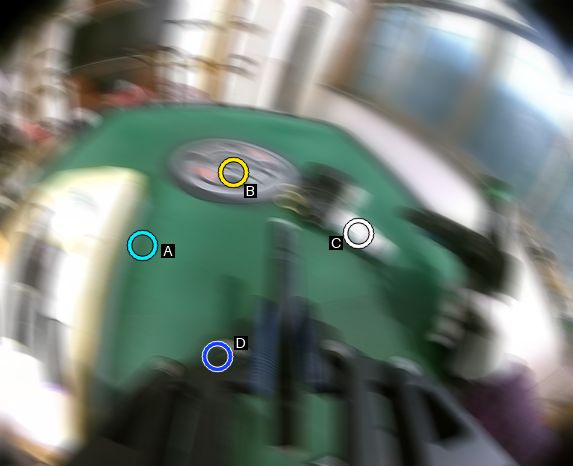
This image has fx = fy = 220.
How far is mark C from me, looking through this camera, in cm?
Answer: 25.5
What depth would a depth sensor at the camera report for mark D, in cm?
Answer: 7.1
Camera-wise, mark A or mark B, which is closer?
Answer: mark A
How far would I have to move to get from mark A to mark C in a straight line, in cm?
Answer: 24.5
